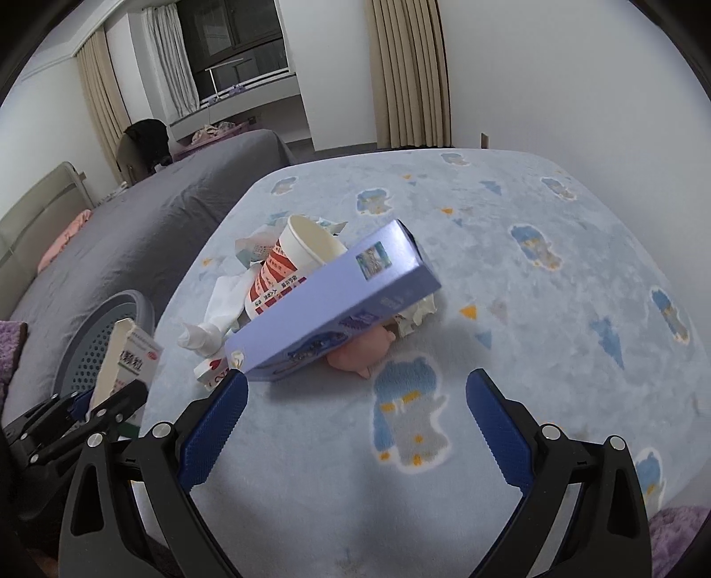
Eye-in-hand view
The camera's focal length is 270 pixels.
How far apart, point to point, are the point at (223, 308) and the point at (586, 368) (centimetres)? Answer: Somewhere around 33.6 centimetres.
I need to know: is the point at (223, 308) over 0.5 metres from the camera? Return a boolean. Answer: false
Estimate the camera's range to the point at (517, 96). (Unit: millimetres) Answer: Depth: 639 millimetres.
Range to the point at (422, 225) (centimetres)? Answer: 31.9 centimetres or so.
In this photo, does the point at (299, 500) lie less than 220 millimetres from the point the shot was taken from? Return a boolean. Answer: true
